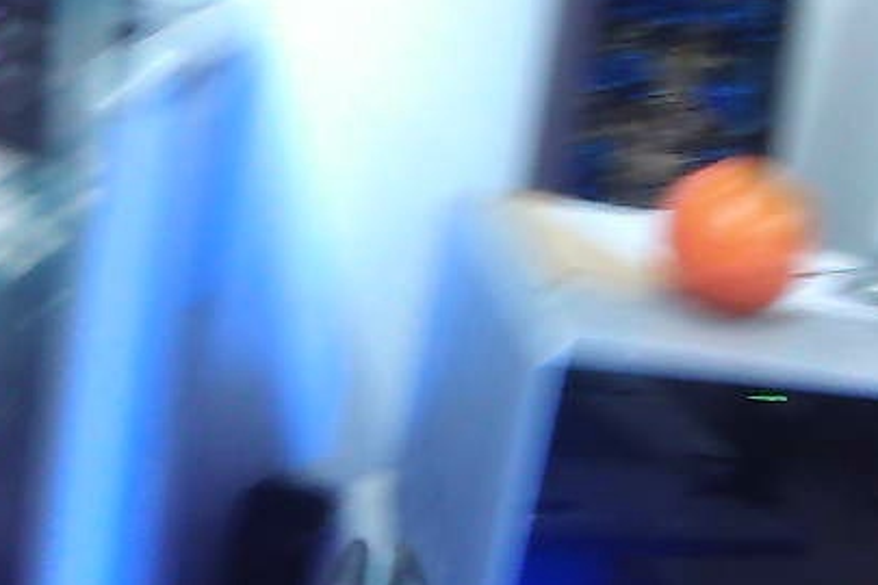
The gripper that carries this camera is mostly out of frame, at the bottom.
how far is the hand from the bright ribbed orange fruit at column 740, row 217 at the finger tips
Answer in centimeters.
39.7
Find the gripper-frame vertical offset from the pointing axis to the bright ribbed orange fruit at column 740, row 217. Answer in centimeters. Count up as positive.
-16.9
